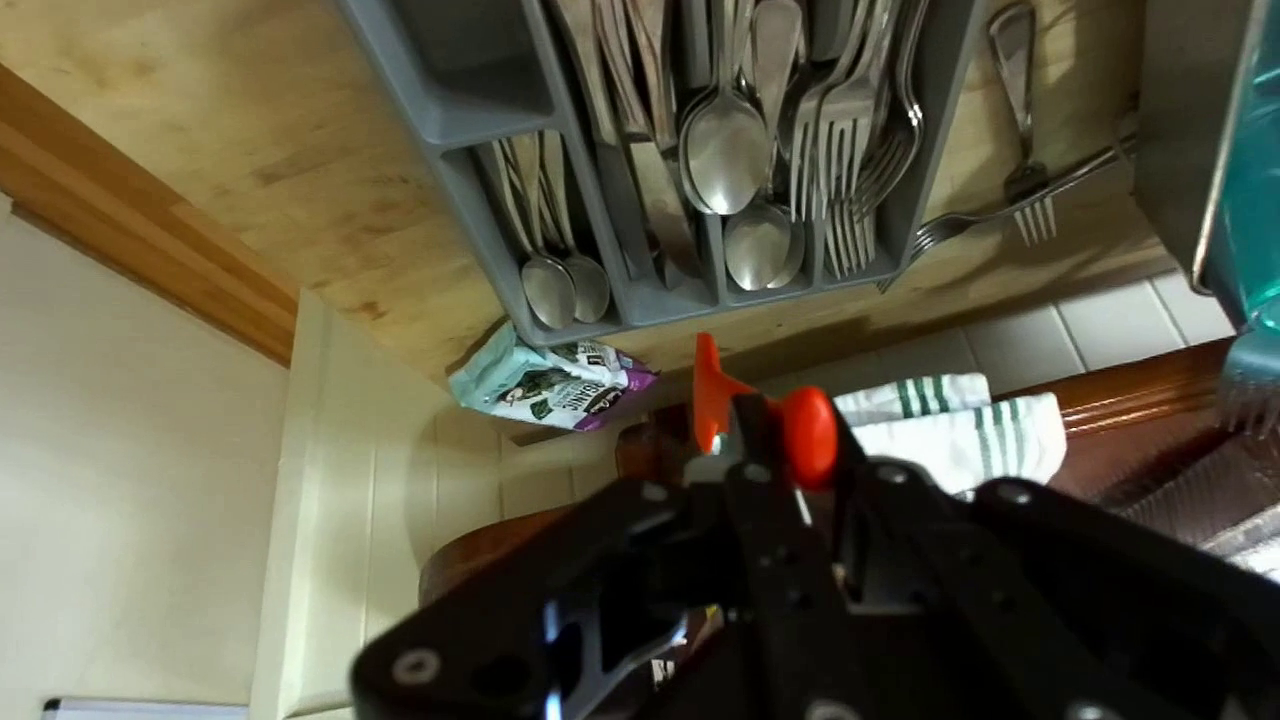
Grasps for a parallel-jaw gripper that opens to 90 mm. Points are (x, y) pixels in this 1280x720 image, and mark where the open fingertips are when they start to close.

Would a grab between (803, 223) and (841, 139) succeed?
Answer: No

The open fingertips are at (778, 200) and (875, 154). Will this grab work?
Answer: Yes

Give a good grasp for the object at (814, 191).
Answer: [[775, 191], [871, 160]]

